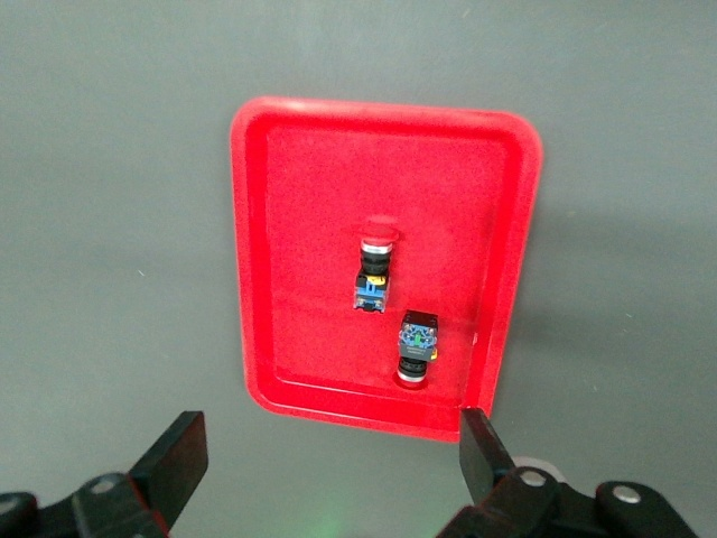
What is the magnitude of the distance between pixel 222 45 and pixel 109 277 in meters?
0.288

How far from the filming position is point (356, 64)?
369 millimetres

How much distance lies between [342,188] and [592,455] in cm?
39.1

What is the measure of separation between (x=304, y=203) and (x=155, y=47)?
0.637ft

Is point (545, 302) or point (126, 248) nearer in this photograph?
point (545, 302)

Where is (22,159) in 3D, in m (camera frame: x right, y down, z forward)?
(-0.362, -0.122, 0.459)

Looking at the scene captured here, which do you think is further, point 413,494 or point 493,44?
point 413,494

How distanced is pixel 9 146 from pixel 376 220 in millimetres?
399

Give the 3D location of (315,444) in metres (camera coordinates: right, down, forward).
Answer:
(-0.057, 0.209, 0.532)

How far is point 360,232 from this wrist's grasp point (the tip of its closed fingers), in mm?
279

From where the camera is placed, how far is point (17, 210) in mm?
484

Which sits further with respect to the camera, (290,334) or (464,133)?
(290,334)

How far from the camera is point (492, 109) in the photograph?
362mm

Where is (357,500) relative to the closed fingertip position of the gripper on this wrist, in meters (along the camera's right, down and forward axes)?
(0.005, 0.228, 0.389)

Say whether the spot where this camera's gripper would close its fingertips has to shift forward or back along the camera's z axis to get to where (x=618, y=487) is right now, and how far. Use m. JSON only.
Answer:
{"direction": "back", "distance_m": 0.065}

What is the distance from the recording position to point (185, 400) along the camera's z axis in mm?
543

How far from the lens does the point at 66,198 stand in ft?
1.532

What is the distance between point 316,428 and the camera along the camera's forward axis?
1.715ft

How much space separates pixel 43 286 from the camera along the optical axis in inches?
20.34

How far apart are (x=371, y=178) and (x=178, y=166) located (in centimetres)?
19.5

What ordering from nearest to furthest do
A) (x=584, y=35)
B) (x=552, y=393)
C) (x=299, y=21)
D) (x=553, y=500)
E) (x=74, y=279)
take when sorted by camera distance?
(x=553, y=500) < (x=584, y=35) < (x=299, y=21) < (x=552, y=393) < (x=74, y=279)

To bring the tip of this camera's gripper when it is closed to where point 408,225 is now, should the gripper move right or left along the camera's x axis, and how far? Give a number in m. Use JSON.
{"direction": "right", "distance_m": 0.054}

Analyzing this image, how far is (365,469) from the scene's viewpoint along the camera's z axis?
0.532 metres

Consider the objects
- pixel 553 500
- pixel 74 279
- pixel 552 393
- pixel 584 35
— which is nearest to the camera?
pixel 553 500

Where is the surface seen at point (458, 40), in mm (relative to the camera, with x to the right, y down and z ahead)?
(78, -189, 349)

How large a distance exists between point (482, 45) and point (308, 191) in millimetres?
194

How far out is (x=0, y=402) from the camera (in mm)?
604
